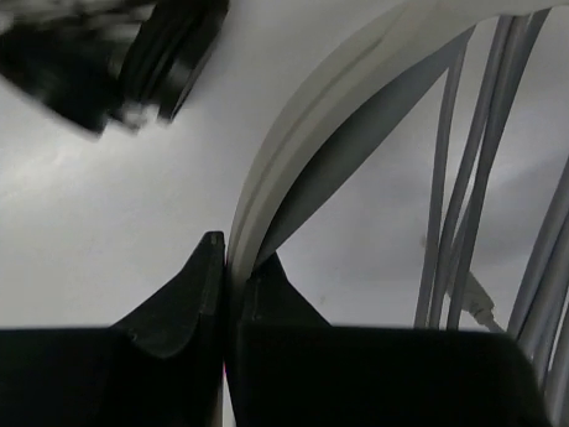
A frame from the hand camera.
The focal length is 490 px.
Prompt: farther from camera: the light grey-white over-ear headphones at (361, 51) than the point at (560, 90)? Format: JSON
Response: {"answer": false}

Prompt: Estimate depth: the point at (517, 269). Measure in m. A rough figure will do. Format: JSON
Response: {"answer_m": 0.37}

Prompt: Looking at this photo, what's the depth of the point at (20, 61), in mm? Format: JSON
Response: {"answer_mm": 222}

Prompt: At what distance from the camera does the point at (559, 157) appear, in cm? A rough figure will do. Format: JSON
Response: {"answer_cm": 35}

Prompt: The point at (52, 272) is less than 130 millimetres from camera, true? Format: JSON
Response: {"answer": false}

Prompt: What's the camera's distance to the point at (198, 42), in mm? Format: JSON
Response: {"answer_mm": 239}

